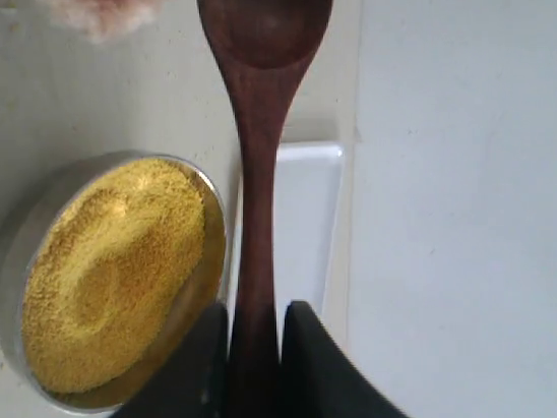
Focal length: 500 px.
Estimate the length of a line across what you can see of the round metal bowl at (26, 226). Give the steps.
True size ≈ 12.9 cm
Opposite edges: (18, 371), (189, 163)
Size in pixels = sqrt((189 - 18)^2 + (371 - 163)^2) = 269 px
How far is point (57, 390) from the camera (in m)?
0.248
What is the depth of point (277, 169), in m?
0.468
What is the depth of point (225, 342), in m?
0.097
